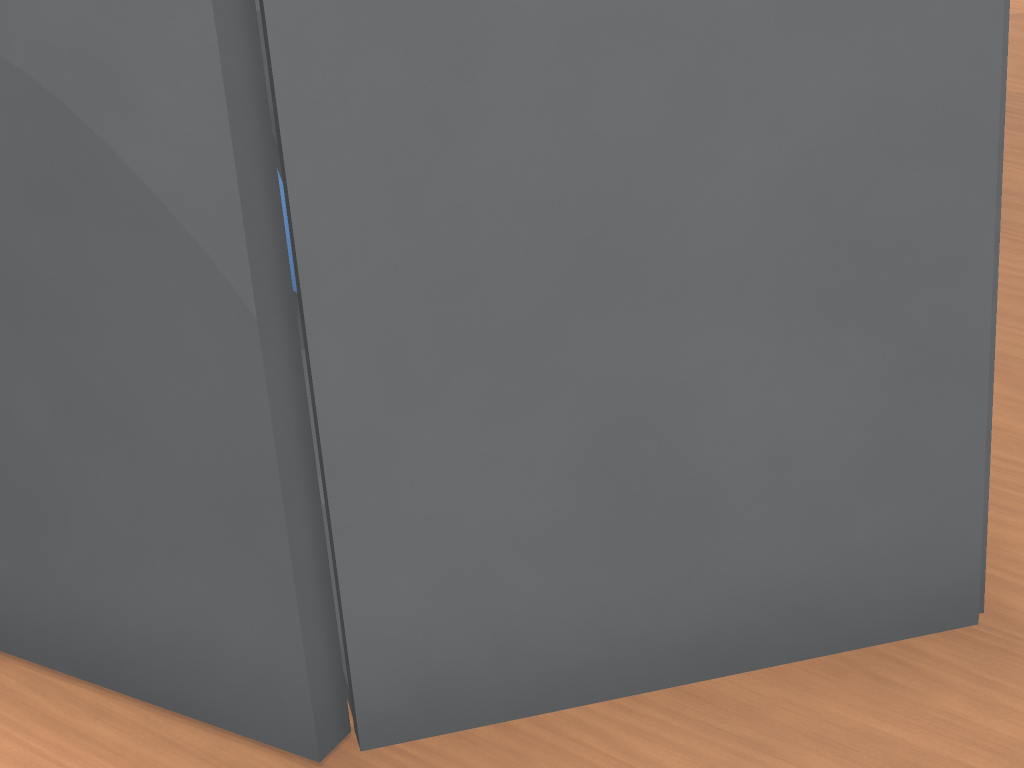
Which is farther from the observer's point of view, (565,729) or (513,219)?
(565,729)

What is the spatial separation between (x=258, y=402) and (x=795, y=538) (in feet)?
0.484

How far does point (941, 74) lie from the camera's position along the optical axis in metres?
0.521

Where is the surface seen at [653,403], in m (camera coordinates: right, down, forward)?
(0.034, 0.005, 0.545)

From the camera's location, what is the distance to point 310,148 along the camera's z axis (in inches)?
19.38

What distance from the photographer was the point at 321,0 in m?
0.477

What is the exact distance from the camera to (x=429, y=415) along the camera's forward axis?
0.531 meters

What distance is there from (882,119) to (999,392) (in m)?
0.206

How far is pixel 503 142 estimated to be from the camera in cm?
50.2

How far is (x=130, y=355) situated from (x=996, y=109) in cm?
21.2

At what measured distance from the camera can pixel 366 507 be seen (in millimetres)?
539

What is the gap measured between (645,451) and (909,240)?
82 millimetres

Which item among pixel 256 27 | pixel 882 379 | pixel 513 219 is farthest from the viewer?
pixel 882 379

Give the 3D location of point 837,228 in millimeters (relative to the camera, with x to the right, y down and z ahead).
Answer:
(77, -37, 534)

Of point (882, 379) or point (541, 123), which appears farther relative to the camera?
point (882, 379)

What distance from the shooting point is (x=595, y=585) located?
0.566 meters

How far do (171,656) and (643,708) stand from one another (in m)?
0.122

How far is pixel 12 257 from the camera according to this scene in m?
0.538

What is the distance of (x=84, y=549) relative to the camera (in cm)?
57.6

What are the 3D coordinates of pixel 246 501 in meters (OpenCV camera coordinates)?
(-0.063, 0.028, 0.534)

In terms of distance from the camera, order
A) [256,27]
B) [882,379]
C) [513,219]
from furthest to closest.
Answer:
[882,379], [513,219], [256,27]

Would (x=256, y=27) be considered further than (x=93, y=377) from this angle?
No

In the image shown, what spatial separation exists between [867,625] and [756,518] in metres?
0.050
